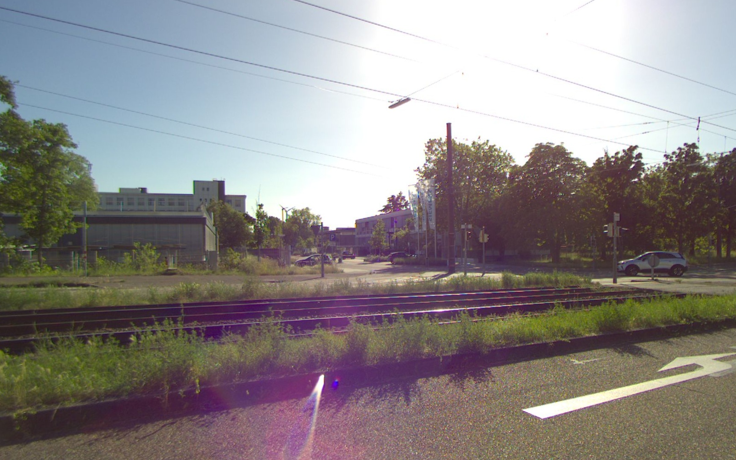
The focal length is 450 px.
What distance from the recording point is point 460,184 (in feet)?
195

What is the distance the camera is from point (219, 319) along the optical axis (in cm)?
868

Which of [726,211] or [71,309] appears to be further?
[726,211]

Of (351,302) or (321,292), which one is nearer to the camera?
(351,302)

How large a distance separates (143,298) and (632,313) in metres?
10.7

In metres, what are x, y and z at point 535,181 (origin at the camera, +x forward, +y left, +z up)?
(46.24, -17.24, 4.85)

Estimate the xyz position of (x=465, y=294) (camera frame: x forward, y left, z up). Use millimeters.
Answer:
(14672, -3197, -2026)

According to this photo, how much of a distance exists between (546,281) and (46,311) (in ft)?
53.1

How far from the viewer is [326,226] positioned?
36063mm

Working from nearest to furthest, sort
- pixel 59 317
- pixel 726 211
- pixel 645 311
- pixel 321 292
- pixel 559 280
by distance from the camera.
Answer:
pixel 645 311, pixel 59 317, pixel 321 292, pixel 559 280, pixel 726 211

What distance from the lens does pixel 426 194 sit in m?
54.9

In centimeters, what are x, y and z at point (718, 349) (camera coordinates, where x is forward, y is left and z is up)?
(645, -518, -169)

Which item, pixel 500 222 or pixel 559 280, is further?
pixel 500 222

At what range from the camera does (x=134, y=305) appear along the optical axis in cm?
1006

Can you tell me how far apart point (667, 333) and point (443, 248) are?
2666 cm

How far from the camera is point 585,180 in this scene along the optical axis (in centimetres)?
4863

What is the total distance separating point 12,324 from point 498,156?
58.7m

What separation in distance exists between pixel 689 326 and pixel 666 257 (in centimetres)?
2482

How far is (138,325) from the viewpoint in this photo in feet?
26.2

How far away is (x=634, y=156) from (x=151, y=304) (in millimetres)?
48554

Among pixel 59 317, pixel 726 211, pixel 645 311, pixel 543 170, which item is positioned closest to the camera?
pixel 645 311

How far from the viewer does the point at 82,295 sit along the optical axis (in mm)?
10851

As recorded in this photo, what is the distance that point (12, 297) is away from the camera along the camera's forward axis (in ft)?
33.6
